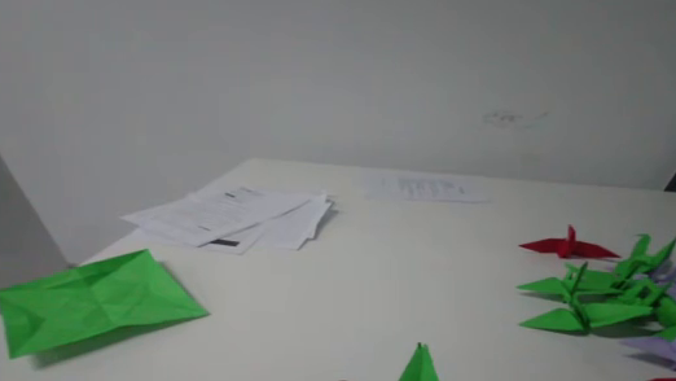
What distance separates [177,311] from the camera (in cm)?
48.4

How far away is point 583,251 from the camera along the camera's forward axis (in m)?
0.634

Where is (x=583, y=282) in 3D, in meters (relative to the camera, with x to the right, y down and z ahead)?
(0.348, 0.164, 0.538)

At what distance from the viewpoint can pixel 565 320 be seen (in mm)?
458

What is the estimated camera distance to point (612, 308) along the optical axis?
46.0 cm

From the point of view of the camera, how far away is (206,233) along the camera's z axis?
710mm

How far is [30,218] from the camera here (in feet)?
4.725

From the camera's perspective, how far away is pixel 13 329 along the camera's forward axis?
431 millimetres

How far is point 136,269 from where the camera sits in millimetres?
573

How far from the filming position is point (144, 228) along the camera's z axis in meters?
0.715

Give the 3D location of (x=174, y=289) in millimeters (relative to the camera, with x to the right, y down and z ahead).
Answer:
(-218, 171, 532)

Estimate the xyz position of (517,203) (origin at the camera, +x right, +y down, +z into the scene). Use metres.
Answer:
(0.380, 0.035, 0.878)
